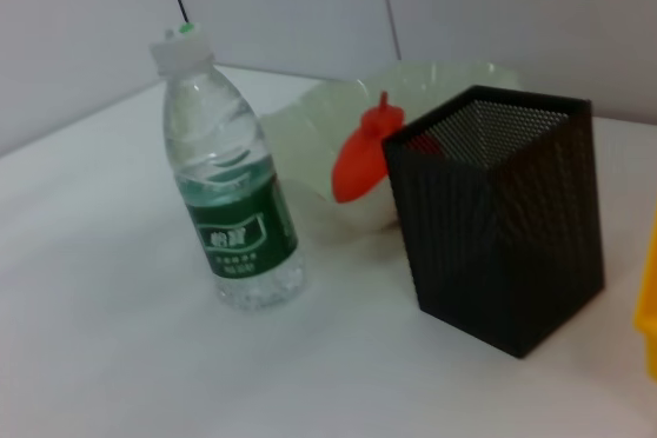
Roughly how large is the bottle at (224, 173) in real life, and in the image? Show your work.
Real span ≈ 17.7 cm
Edges: (173, 30), (272, 304)
Span in the image = √((272 - 173)² + (304 - 30)²) = 291 px
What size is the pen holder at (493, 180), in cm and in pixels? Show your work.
Real span ≈ 13.8 cm
Edges: (484, 88), (504, 349)
Span in the image = √((504 - 484)² + (349 - 88)²) = 262 px
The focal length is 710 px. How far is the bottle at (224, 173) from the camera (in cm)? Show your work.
Depth = focal length × real span / span in the image = 710 × 17.7 / 291 = 43.2 cm
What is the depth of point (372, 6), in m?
0.69
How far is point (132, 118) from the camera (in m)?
0.88
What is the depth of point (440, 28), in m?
0.64
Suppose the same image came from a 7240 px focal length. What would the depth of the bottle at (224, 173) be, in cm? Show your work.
Depth = focal length × real span / span in the image = 7240 × 17.7 / 291 = 440.4 cm
